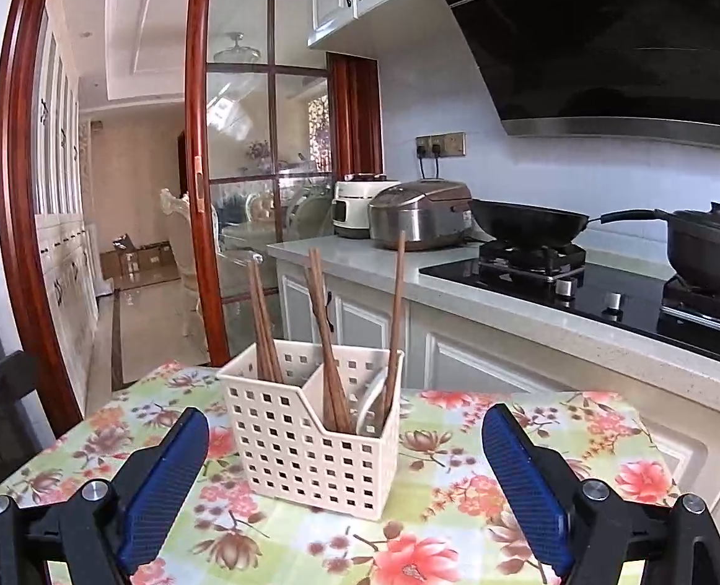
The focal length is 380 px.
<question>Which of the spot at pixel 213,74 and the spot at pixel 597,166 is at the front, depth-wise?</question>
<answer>the spot at pixel 597,166</answer>
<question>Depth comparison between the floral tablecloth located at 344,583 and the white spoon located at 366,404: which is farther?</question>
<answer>the white spoon</answer>
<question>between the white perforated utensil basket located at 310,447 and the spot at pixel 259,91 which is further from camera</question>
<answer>the spot at pixel 259,91</answer>
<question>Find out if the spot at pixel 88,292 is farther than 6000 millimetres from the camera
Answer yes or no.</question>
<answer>no</answer>
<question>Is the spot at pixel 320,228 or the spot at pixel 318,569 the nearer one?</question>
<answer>the spot at pixel 318,569</answer>
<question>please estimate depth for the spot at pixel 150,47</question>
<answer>2959 millimetres</answer>
